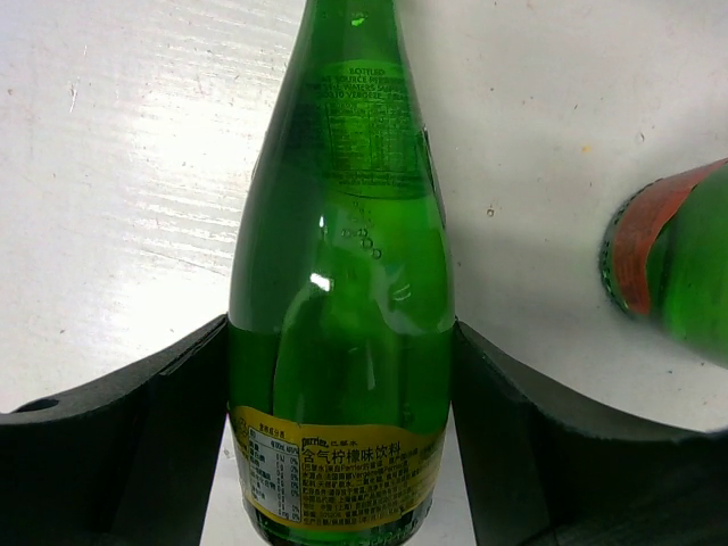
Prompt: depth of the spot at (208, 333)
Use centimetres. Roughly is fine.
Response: 13 centimetres

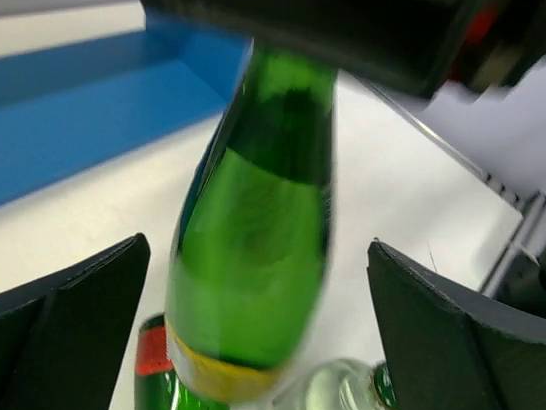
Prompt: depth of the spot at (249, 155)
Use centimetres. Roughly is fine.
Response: 11 centimetres

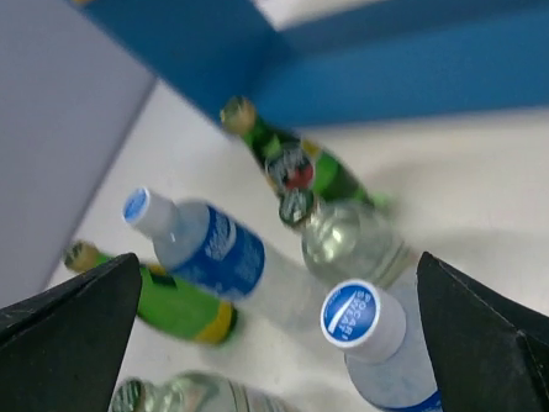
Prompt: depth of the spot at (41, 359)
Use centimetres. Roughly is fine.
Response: 10 centimetres

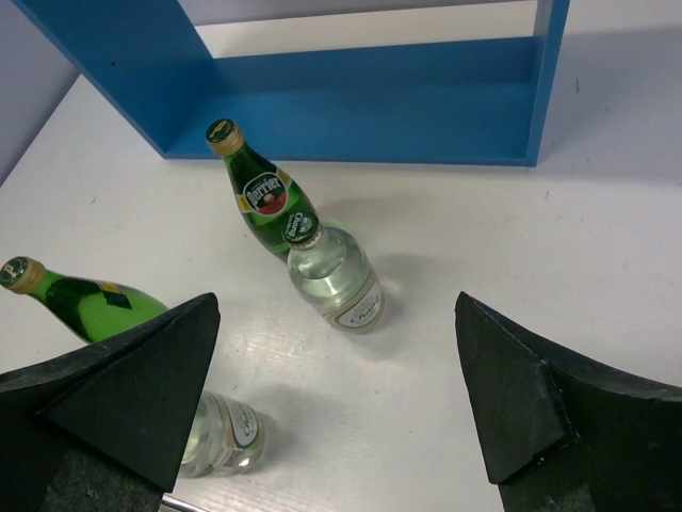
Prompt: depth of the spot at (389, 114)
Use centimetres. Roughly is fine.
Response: 53 centimetres

